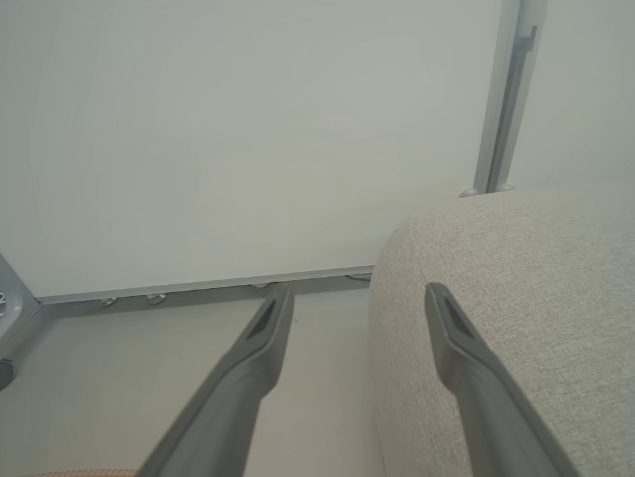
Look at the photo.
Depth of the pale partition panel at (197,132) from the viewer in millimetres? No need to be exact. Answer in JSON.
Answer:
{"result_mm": 571}
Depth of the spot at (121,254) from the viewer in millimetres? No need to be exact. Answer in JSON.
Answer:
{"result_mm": 693}
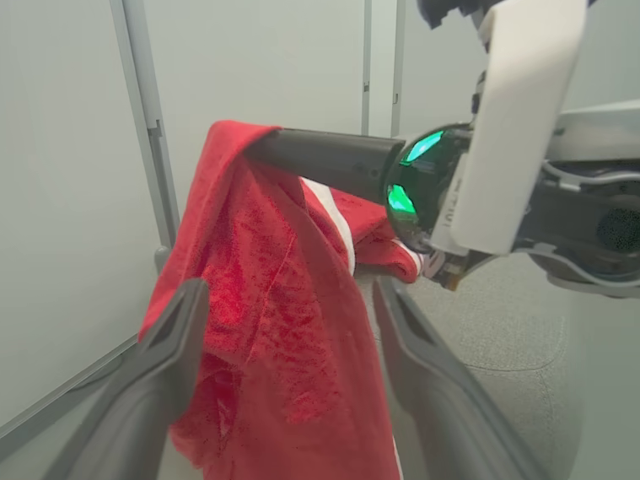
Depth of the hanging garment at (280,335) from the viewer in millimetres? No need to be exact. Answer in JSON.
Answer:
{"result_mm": 188}
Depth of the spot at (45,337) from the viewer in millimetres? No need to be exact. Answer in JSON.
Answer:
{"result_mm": 692}
